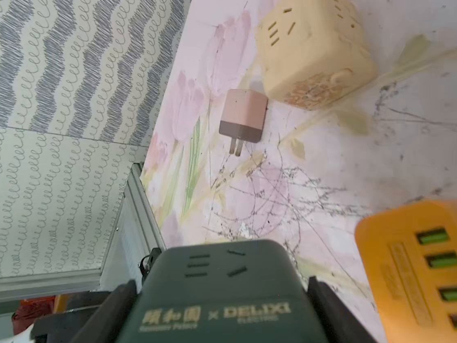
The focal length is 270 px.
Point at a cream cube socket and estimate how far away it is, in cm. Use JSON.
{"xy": [310, 40], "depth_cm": 16.1}
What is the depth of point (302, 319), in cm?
6.9
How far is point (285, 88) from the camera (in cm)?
18.2
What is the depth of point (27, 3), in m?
0.391
